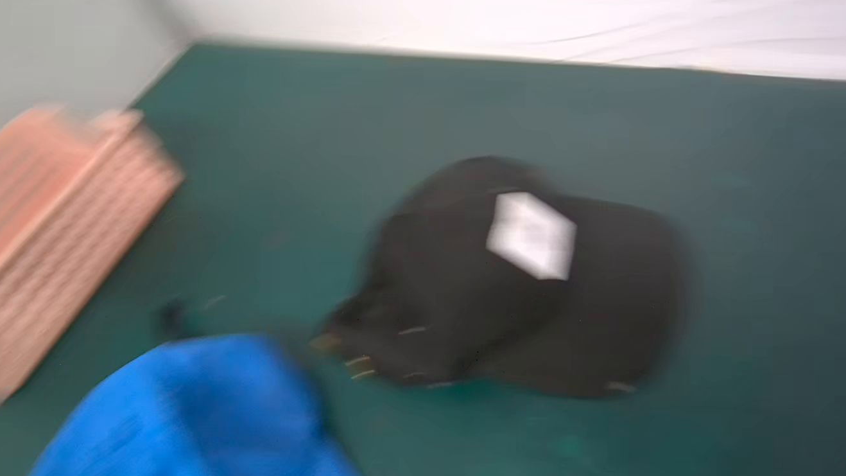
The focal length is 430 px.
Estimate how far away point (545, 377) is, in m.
0.318
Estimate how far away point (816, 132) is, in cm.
38.9
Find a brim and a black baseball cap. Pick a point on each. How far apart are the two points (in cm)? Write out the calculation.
Brim: pixel (592, 353), depth ≈ 31.2 cm
Black baseball cap: pixel (523, 283), depth ≈ 30.3 cm
Difference in the image plane ≈ 6.9 cm
Depth difference = 31.2 - 30.3 = 0.9 cm
Straight-line distance = sqrt(difference in the image plane^2 + depth difference^2) = sqrt(6.9^2 + 0.9^2) = 7.0 cm
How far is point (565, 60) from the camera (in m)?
0.525
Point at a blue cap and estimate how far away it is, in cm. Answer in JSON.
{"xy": [198, 428], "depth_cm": 30.4}
